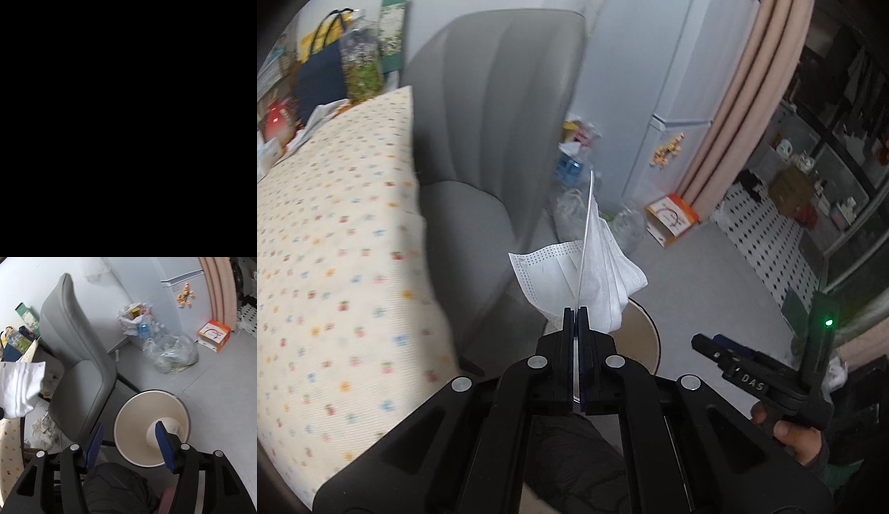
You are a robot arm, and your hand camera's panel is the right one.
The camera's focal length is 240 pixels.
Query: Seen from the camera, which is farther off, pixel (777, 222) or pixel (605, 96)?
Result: Pixel (777, 222).
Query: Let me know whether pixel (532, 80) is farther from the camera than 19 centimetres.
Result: Yes.
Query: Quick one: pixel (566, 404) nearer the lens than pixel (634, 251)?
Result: Yes.
